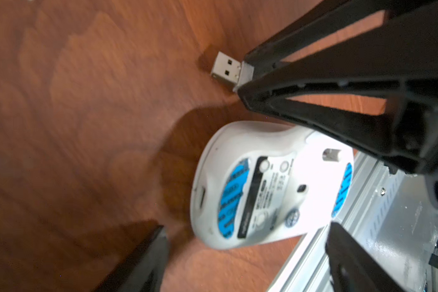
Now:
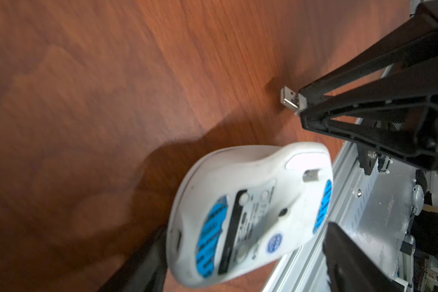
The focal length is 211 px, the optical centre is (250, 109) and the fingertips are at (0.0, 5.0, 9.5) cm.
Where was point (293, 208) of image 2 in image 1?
[311, 185]
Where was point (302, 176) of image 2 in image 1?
[322, 155]
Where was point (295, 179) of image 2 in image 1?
[315, 156]
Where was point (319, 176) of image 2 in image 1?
[339, 157]
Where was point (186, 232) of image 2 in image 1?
[209, 188]
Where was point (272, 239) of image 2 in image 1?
[290, 214]
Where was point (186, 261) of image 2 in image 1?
[209, 217]
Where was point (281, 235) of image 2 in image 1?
[299, 211]
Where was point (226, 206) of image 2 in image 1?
[248, 169]
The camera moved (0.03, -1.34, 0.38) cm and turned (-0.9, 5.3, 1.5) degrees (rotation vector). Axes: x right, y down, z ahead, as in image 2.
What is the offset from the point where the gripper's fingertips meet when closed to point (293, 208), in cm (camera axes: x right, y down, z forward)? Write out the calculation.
In image 1: (311, 185)
Lens distortion: small
With the camera's turn undone = (311, 185) rotated by (0.9, -5.3, -1.5) degrees = (292, 178)
Disparity in y = 178 - 208 = -30 px
Pixels from centre = 178 - 109 = 69 px
Depth = (focal length · move down - pixels from centre · move ahead) / disparity = (211 · (-1.34) - 69 · 0.38) / (-30) = (-282.74 - 26.22) / (-30) = -308.96 / (-30) = 10.3 cm
Right of the camera ≈ 2.1 cm
Down from the camera ≈ 4.5 cm
Offset = (right, down, depth) - fingertips = (2.1, 4.5, 10.3) - (0.0, 5.0, 9.5) = (2.1, -0.5, 0.8) cm
Is that point where the fingertips would close? maybe
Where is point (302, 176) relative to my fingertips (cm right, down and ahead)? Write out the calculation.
In image 1: (322, 155)
Lens distortion: small
With the camera's turn undone = (322, 155) rotated by (0.9, -5.3, -1.5) degrees = (302, 149)
Disparity in y = 149 - 176 = -27 px
Pixels from centre = 149 - 109 = 40 px
Depth = (focal length · move down - pixels from centre · move ahead) / disparity = (211 · (-1.34) - 40 · 0.38) / (-27) = (-282.74 - 15.2) / (-27) = -297.94 / (-27) = 11.0 cm
Right of the camera ≈ 2.7 cm
Down from the camera ≈ 3.3 cm
Offset = (right, down, depth) - fingertips = (2.7, 3.3, 11.0) - (0.0, 5.0, 9.5) = (2.7, -1.7, 1.5) cm
Is that point where the fingertips would close? no
